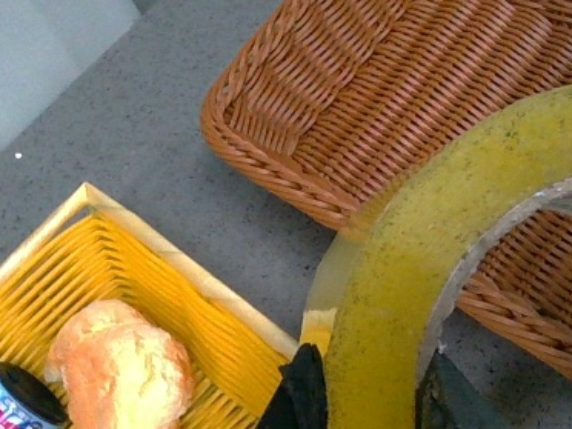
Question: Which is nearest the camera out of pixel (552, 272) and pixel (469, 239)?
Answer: pixel (469, 239)

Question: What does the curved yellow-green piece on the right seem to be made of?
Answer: It seems to be made of a rubbery or plastic material.

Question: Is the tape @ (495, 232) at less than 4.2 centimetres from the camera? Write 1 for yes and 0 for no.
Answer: 0

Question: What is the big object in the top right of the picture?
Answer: A brown basket

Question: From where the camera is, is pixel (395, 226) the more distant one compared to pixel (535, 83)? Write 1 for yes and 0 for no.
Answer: 0

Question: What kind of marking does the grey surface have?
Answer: The grey surface is speckled with small dark spots.

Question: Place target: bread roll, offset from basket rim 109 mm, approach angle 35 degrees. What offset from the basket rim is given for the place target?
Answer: The offset from the basket rim is 109 mm.

